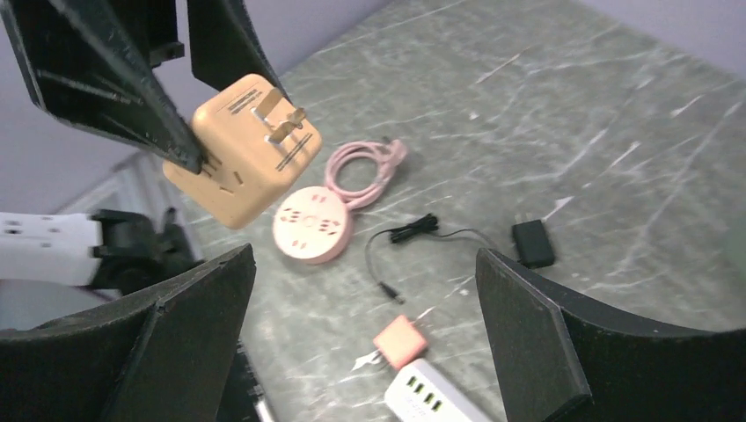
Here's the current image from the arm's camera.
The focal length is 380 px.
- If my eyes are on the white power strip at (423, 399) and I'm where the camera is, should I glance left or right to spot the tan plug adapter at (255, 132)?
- left
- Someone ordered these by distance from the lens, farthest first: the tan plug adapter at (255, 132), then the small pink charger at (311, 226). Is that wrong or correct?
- wrong
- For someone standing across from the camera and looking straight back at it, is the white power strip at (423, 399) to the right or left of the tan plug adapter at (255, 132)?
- left
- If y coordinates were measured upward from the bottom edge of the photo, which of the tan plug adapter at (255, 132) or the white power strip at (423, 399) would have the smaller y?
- the white power strip
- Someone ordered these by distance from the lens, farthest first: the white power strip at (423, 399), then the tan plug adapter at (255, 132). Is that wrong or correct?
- correct
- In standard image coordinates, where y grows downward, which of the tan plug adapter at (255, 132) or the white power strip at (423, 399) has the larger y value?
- the white power strip
